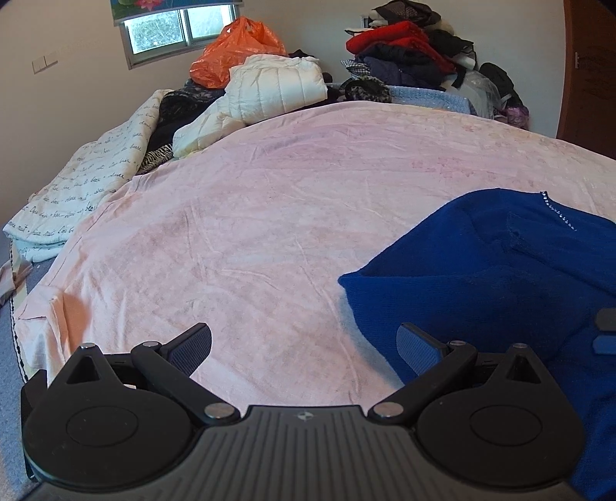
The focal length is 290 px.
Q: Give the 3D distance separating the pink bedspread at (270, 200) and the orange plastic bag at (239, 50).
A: roughly 83.4 cm
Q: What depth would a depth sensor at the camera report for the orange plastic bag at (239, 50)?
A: roughly 83.2 cm
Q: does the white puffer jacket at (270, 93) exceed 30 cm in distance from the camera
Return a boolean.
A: true
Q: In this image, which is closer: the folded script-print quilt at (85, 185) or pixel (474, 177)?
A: pixel (474, 177)
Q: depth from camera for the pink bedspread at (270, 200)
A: roughly 37.5 cm
